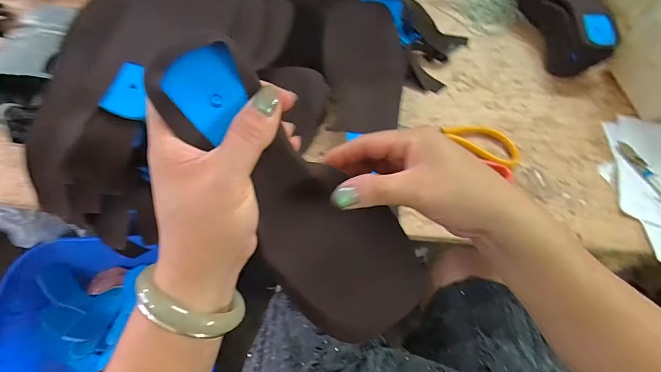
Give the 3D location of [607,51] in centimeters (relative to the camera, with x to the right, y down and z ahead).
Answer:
(40.2, -19.6, 50.4)

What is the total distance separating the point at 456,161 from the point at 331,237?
107 millimetres

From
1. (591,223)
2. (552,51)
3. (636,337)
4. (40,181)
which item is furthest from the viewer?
(552,51)

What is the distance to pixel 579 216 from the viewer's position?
0.42 meters

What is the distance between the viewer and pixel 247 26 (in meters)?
0.48

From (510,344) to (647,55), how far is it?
436mm

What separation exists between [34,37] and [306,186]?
0.63 metres

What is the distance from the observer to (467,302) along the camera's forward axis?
51.1 cm

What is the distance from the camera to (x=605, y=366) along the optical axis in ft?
0.84

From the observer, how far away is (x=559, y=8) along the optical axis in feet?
1.72

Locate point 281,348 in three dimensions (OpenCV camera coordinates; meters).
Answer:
(-0.064, 0.215, 0.460)

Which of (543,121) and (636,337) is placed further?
(543,121)

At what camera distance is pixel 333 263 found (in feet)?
0.89

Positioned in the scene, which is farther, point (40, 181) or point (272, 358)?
point (272, 358)

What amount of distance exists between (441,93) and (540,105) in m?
0.14

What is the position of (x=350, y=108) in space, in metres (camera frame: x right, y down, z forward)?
(0.028, -0.108, 0.483)

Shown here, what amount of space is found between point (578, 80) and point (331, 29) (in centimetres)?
39.3

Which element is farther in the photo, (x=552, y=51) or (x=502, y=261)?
(x=552, y=51)

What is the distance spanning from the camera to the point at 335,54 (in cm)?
49.5

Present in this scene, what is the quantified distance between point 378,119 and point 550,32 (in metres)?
0.33

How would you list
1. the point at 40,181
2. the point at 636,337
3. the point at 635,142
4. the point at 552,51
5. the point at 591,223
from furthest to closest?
the point at 552,51 > the point at 635,142 > the point at 591,223 > the point at 40,181 > the point at 636,337

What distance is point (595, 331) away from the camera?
10.01 inches

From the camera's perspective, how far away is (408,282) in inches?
11.02
